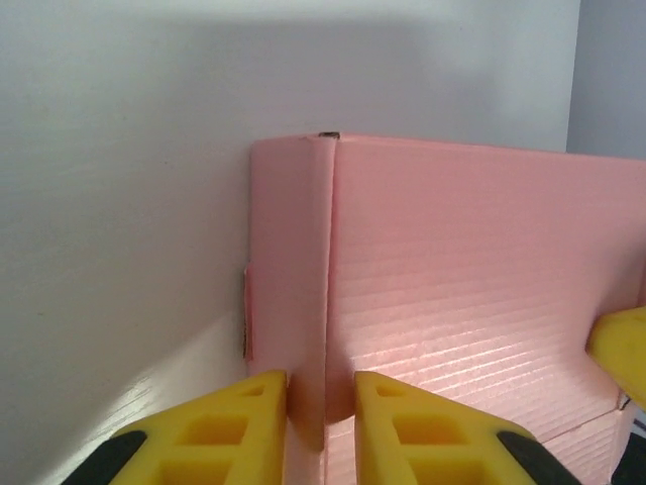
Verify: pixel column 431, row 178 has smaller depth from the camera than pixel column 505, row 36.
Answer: yes
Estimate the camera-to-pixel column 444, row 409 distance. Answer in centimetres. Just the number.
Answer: 7.1
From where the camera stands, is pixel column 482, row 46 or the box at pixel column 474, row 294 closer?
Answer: box at pixel column 474, row 294
